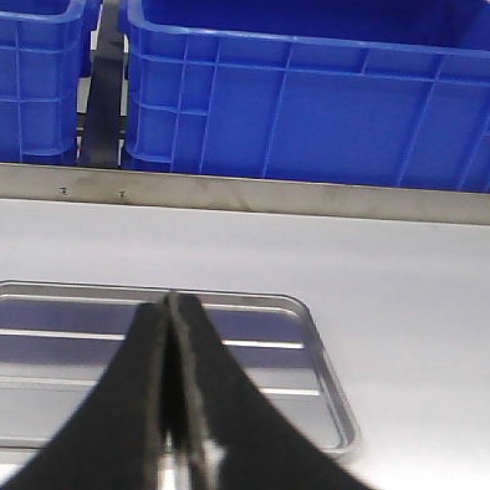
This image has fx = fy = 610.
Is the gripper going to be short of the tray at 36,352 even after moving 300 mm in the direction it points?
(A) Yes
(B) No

B

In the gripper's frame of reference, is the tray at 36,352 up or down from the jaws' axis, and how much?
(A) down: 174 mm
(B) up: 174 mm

A

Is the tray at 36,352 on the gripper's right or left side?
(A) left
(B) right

A

